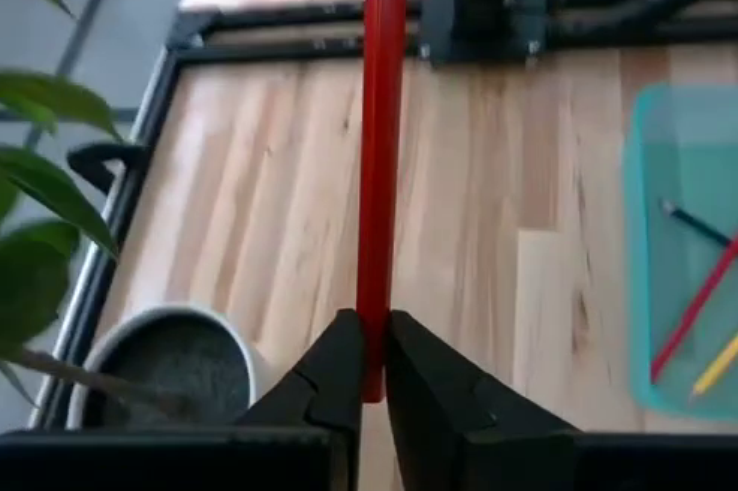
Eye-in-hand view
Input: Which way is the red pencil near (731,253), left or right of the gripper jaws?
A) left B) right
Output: B
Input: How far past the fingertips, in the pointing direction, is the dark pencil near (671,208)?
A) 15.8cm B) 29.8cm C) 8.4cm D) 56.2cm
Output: B
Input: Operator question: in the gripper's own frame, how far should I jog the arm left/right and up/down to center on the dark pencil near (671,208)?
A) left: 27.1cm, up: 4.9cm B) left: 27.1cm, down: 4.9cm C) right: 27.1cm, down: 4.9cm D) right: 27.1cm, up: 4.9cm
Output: C
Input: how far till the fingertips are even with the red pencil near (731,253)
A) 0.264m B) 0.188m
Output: A
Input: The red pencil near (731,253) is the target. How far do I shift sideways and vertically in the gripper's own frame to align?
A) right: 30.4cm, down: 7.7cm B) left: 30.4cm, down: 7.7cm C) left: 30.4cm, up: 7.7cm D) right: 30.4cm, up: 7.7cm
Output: A
